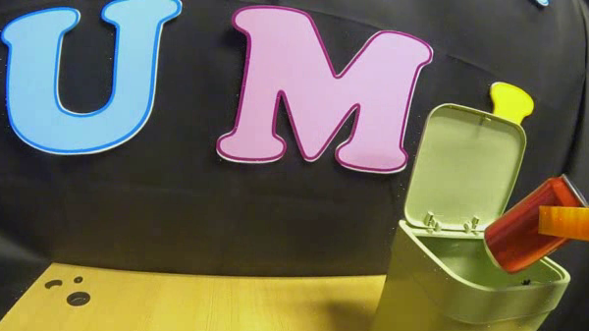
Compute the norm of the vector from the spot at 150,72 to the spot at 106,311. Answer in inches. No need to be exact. That's roughly 19 inches.
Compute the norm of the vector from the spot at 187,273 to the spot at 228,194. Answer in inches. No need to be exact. That's roughly 9 inches.
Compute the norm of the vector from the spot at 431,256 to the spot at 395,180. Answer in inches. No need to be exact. That's roughly 12 inches.
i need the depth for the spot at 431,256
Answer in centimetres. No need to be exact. The camera is 31 centimetres from the spot at 431,256.
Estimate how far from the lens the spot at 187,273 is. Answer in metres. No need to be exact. About 0.60 metres from the camera.
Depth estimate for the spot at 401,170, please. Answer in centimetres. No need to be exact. That's 59 centimetres.
